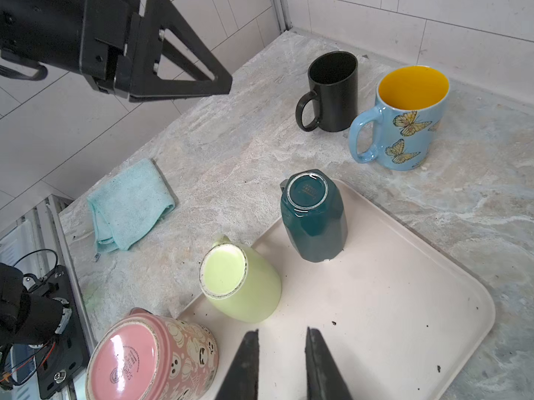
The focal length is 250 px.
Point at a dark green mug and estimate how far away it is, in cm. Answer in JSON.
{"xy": [312, 220], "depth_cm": 27.6}
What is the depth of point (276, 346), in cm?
31.8
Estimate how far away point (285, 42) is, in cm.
66.3
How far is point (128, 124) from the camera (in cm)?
61.5
